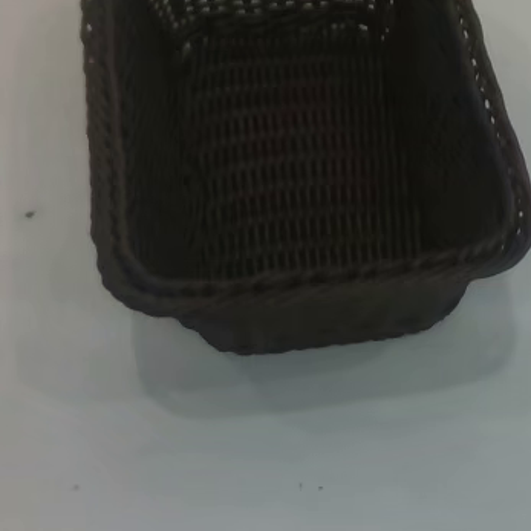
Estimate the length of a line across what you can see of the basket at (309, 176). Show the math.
True size ~ 19.2 cm
Opposite edges: (91, 171), (525, 171)
Size in the image = 525 - 91 = 434 px
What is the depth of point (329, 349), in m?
0.498
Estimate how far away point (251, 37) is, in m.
0.588
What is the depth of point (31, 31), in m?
0.602
